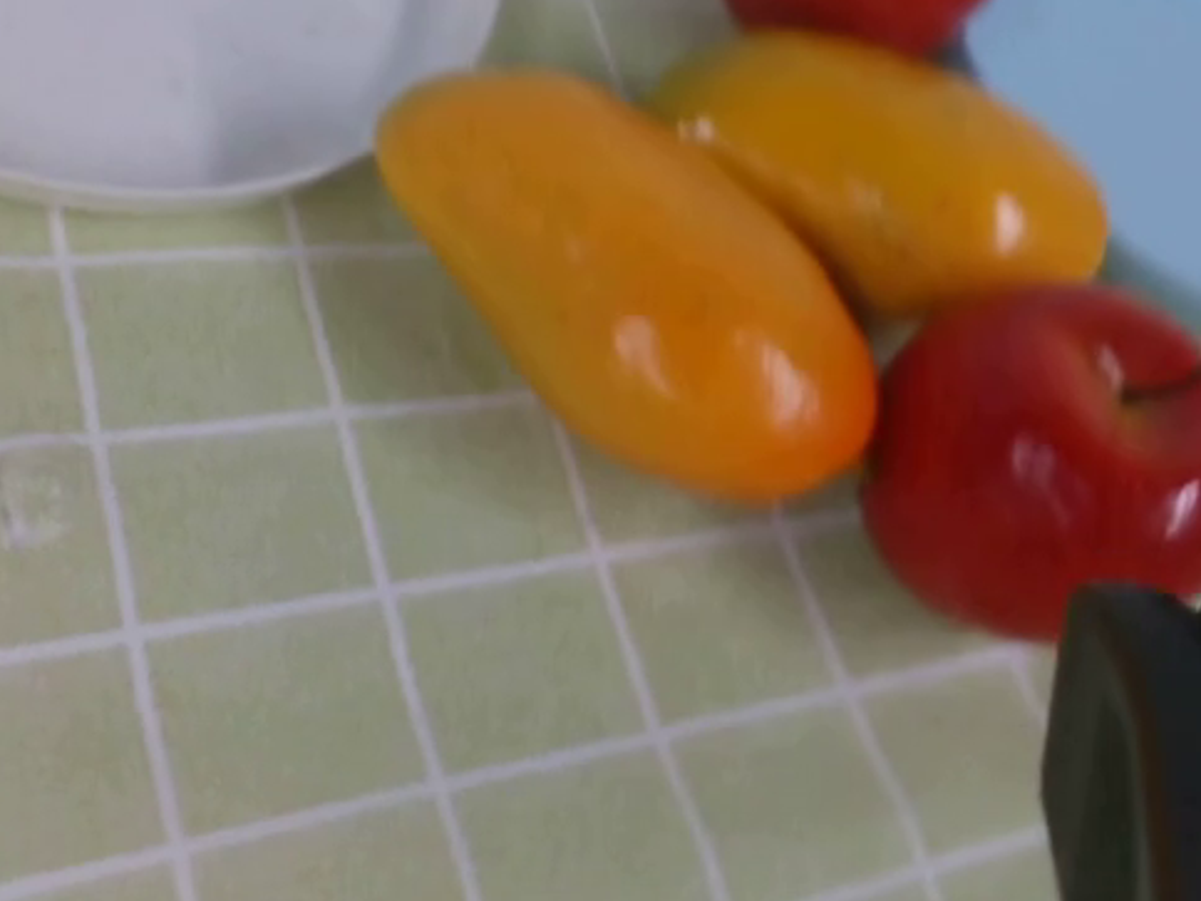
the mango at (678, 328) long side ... 11.2 cm
